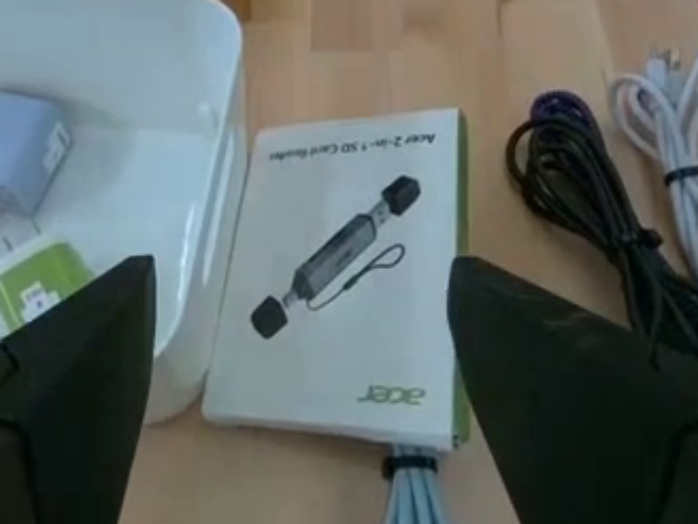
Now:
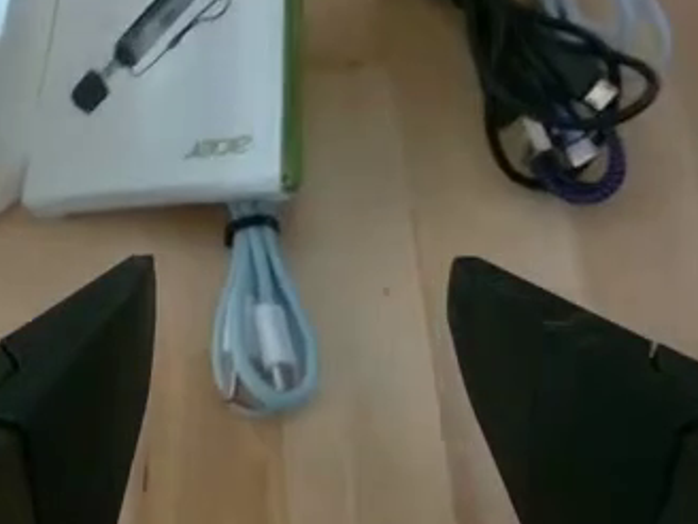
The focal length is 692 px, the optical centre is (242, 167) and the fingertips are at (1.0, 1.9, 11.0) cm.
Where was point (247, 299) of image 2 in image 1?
out of view
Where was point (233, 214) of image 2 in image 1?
[395, 451]
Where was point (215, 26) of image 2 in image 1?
[389, 274]
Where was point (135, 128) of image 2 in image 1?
[311, 361]
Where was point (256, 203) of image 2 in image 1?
[420, 448]
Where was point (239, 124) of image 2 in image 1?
[411, 376]
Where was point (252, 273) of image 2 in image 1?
[412, 514]
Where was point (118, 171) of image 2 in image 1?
[293, 401]
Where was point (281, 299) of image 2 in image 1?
out of view
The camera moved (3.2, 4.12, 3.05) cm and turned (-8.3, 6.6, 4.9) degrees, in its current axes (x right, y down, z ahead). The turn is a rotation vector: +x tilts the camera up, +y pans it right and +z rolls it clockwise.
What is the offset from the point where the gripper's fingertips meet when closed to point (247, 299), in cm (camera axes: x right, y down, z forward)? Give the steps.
In image 1: out of view, so can't triangulate
Estimated depth ≈ 19.7 cm
Right of the camera = (x − centre x) × depth ÷ focal length = (247 − 242) × 19.7 ÷ 692 = 0.1 cm
Down from the camera = (y − centre y) × depth ÷ focal length = (299 − 167) × 19.7 ÷ 692 = 3.8 cm
Offset = (right, down, depth) − fingertips = (0.1, 3.8, 19.7) − (1.0, 1.9, 11.0) = (-0.9, 1.9, 8.7) cm
Between the fingers? no
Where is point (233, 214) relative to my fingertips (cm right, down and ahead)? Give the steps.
In image 1: (395, 451)
Lens distortion: small
Corrected for the turn = (395, 451) rotated by (8.3, -6.6, -4.9) degrees = (326, 326)
Shift in y = 326 − 214 = 112 px
Pixels from centre = 326 − 167 = 159 px
Depth = (focal length × move down − pixels from centre × move ahead) ÷ shift = (692 × 4.12 − 159 × 3.05) ÷ 112 = (2851.04 − 484.95) ÷ 112 = 2366.09 ÷ 112 = 21.1 cm
Right of the camera = (x − centre x) × depth ÷ focal length = (233 − 242) × 21.1 ÷ 692 = -0.3 cm
Down from the camera = (y − centre y) × depth ÷ focal length = (214 − 167) × 21.1 ÷ 692 = 1.4 cm
Offset = (right, down, depth) − fingertips = (-0.3, 1.4, 21.1) − (1.0, 1.9, 11.0) = (-1.3, -0.5, 10.1) cm
Between the fingers? no
